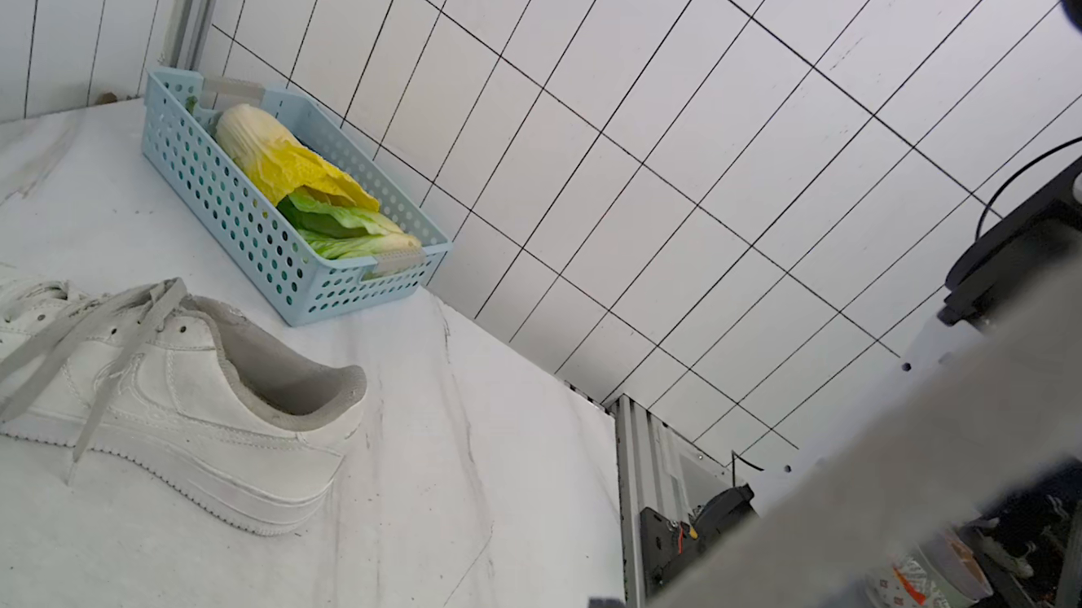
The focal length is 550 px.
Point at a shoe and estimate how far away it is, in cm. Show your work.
Position in the image: (146, 374)
Endpoints: (80, 455), (140, 286)
Size in the image = √((140 − 80)² + (455 − 286)²) = 179 px
True size ≈ 9.6 cm
Distance = focal length × true size ÷ size in the image = 550 × 9.6 ÷ 179 = 29.5 cm
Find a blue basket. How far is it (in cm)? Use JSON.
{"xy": [314, 290], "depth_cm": 47.7}
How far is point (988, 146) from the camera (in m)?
0.541
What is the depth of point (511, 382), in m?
0.651
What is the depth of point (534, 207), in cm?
67.0
